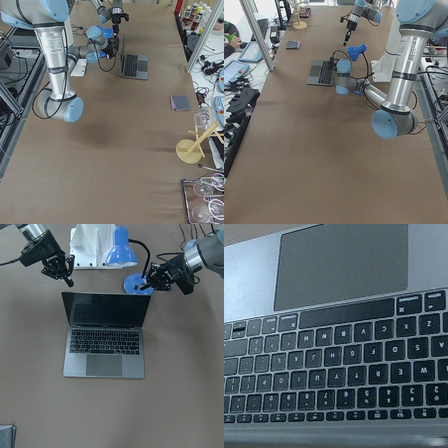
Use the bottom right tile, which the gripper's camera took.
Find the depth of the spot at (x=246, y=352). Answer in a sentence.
The depth of the spot at (x=246, y=352) is 44.3 centimetres.
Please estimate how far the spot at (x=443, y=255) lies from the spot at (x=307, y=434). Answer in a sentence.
The vector from the spot at (x=443, y=255) to the spot at (x=307, y=434) has a length of 18.5 centimetres.
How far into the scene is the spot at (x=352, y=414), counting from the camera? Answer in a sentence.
Relative to the camera, the spot at (x=352, y=414) sits at a depth of 36.8 centimetres.
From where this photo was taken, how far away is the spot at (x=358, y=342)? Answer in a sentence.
The z-distance from the camera to the spot at (x=358, y=342) is 38.6 centimetres.
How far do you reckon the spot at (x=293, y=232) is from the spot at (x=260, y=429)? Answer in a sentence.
The distance of the spot at (x=293, y=232) from the spot at (x=260, y=429) is about 19.7 centimetres.
